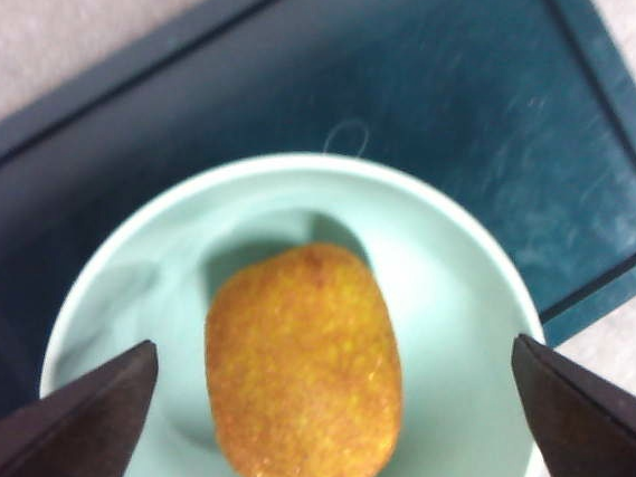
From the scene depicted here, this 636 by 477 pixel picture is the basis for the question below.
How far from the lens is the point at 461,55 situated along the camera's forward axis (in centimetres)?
17.2

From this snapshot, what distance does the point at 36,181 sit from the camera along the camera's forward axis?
17.1 centimetres

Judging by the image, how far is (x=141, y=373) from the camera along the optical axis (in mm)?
117

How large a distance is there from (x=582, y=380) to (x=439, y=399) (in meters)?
0.070

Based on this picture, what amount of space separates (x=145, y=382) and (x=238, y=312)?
0.029m

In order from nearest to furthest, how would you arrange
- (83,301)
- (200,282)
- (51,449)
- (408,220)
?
(51,449) → (83,301) → (408,220) → (200,282)

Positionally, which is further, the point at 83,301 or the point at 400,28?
the point at 400,28

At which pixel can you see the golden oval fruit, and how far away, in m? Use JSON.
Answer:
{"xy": [304, 369], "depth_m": 0.133}

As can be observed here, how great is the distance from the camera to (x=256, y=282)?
0.463 ft

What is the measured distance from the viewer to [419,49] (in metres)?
0.172

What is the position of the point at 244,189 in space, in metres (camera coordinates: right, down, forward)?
(-0.020, -0.013, 0.136)

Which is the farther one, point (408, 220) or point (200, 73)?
point (200, 73)

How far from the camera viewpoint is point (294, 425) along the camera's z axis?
13.3 cm

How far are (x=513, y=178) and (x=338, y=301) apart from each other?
82 millimetres

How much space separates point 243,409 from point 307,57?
113 mm

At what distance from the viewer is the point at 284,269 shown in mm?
142

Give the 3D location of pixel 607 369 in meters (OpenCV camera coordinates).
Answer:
(0.106, 0.048, 0.184)

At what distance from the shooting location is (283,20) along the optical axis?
0.558 ft
